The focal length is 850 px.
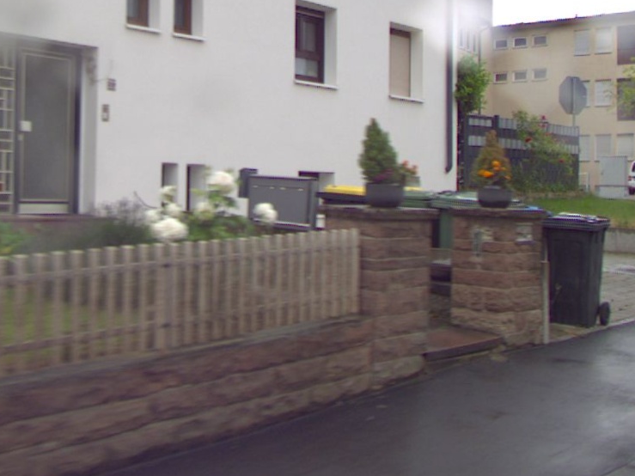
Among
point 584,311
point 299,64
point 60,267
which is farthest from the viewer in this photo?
point 299,64

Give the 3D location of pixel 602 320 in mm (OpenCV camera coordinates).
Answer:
(2391, 659, 8249)

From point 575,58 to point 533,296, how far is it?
185 ft

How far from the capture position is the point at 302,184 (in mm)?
9023

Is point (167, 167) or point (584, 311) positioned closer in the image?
point (584, 311)

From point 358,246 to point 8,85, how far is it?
6261mm

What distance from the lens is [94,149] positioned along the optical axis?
1070 cm

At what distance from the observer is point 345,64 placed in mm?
14733

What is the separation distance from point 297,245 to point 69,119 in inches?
266

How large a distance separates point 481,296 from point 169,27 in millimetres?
6529

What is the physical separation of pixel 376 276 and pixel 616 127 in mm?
57091

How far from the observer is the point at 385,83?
1568 cm

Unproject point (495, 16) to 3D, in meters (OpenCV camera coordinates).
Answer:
(11.87, -14.71, 61.90)

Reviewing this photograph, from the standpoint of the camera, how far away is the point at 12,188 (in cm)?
1003

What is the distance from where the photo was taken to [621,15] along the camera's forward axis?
58.7 m

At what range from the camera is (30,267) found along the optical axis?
6.03 m

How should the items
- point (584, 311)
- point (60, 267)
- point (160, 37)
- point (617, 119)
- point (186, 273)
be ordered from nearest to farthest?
1. point (186, 273)
2. point (60, 267)
3. point (584, 311)
4. point (160, 37)
5. point (617, 119)

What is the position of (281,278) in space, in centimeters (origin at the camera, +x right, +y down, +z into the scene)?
(-25, 25, 563)

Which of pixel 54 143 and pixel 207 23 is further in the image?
pixel 207 23

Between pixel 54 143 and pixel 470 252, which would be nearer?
pixel 470 252

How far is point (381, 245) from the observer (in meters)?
5.43

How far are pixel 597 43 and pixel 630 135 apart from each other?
5984 mm

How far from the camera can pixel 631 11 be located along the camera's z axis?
58344 mm
